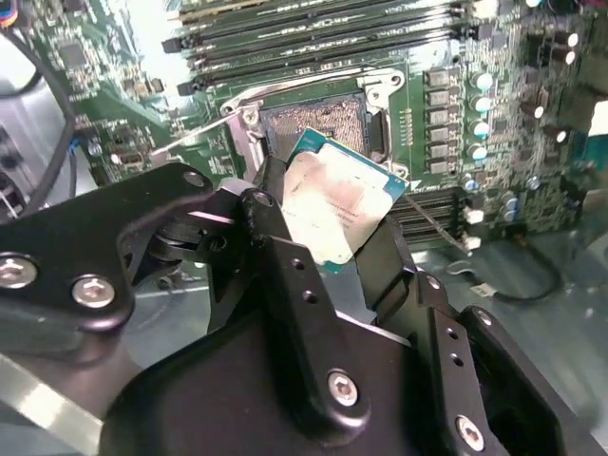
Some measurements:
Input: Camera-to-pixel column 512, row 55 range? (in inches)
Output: 7.8 inches
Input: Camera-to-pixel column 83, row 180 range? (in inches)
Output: 10.1 inches
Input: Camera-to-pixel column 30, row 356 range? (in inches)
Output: 2.3 inches
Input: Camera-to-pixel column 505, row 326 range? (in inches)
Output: 8.1 inches
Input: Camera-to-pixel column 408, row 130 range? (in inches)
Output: 8.6 inches
